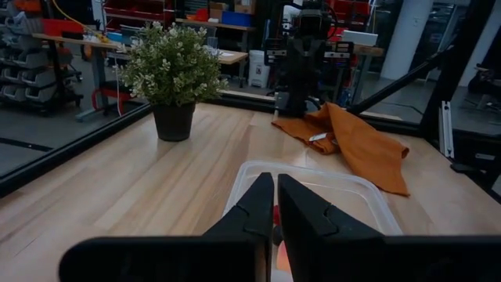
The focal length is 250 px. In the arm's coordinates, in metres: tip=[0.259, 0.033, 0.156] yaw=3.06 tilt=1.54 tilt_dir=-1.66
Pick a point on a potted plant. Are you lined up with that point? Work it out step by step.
Potted plant: pixel (169, 74)
Going straight down, the gripper lands: below the image
Offset right in the image ~ -0.146 m
Offset up in the image ~ 0.332 m
Image right, in the arm's axes = (cos(yaw), sin(yaw)) = (cos(3.06), sin(3.06)) = (-0.997, 0.082)
Image up, in the arm's axes = (-sin(yaw), cos(yaw)) = (-0.082, -0.997)
Move = offset right * image right + offset up * image up = -0.146 * (-0.997, 0.082) + 0.332 * (-0.082, -0.997) = (0.118, -0.343) m
New position = tip + move = (0.259, 0.033) + (0.118, -0.343) = (0.377, -0.310) m
Length of the move = sqrt(0.118**2 + (-0.343)**2) = 0.363 m
Lined up (within 0.02 m)? 0.363 >= 0.02, so no
